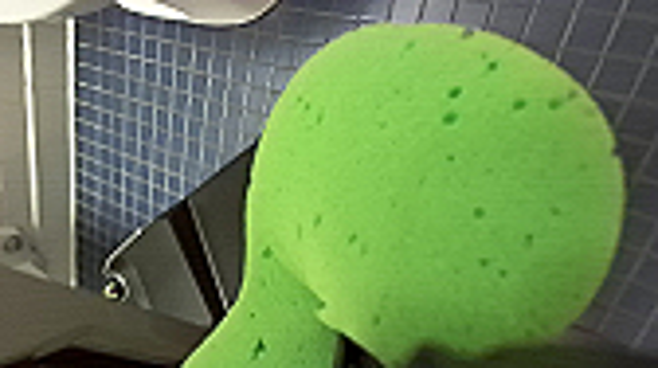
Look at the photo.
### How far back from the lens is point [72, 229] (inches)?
43.7in

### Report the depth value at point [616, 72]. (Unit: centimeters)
47.8cm

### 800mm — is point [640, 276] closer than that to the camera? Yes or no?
yes

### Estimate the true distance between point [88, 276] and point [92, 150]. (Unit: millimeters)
444mm

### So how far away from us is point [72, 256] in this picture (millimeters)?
1137mm

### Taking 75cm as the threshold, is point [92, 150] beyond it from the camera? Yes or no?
yes

